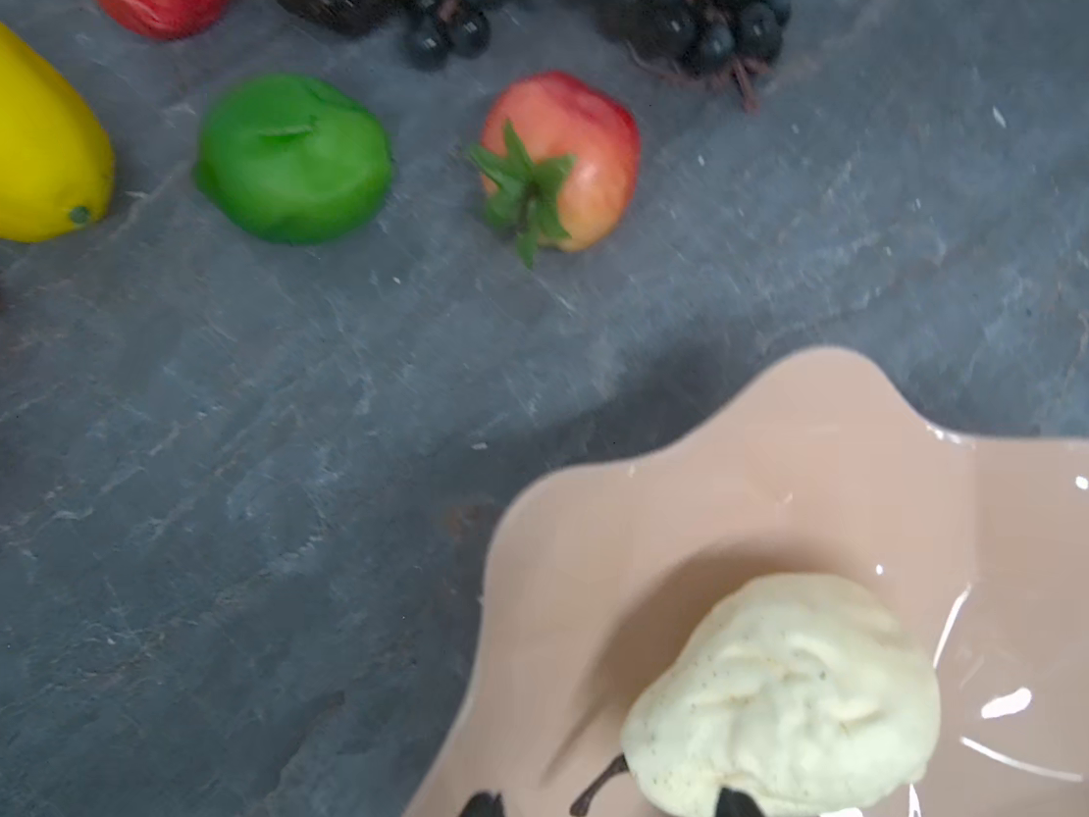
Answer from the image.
1. How wide is the strawberry at [556, 154] where the fingers would close on it?
0.058 m
2. Compute the depth of the strawberry at [556, 154] in camera coordinates.
0.225 m
